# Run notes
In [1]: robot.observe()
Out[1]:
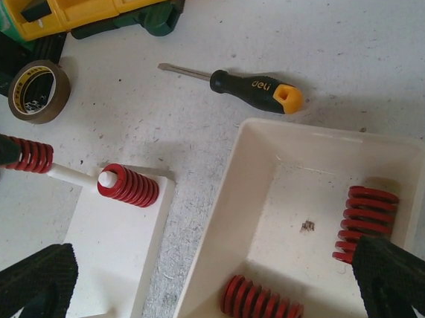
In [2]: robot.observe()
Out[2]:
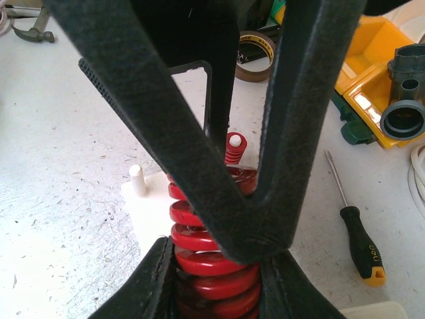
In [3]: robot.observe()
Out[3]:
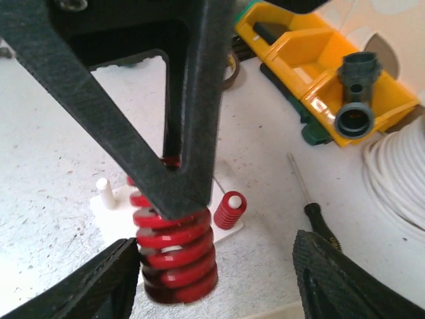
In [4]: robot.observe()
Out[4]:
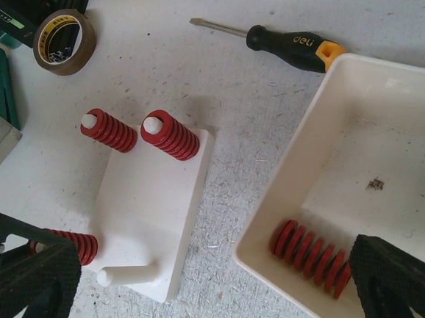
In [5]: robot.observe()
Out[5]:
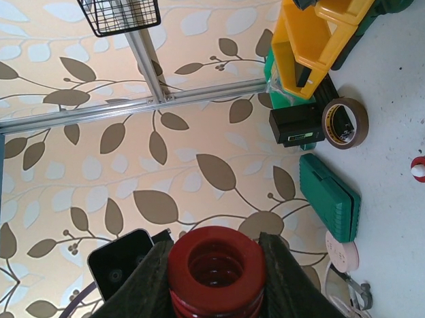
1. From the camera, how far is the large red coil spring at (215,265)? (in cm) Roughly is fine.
9 centimeters
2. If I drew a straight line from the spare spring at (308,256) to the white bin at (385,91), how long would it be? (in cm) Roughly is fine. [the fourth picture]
12 centimeters
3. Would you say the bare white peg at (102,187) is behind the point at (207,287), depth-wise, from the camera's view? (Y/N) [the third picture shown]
Y
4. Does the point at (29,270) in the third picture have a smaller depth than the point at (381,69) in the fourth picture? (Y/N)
N
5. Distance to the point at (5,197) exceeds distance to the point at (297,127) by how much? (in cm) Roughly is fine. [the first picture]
24 centimeters
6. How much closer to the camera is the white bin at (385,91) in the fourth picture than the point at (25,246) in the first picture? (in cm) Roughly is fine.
18 centimeters
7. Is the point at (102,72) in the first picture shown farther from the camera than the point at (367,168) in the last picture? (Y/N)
N
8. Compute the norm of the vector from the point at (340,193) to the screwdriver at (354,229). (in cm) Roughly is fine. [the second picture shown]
6 centimeters
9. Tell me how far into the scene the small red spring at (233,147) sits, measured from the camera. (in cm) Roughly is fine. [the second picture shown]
31 centimeters
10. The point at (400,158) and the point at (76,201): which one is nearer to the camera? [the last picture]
the point at (400,158)
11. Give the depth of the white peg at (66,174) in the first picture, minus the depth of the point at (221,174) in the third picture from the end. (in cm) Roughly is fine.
-10 centimeters
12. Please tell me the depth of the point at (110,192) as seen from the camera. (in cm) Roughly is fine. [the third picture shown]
28 centimeters
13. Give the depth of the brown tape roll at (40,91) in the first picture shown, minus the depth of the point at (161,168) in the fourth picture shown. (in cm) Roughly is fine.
17 centimeters
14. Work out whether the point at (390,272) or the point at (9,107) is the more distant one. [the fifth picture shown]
the point at (9,107)
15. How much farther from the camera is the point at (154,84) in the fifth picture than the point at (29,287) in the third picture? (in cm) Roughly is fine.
48 centimeters
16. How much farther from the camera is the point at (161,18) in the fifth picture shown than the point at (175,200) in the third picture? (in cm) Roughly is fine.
49 centimeters
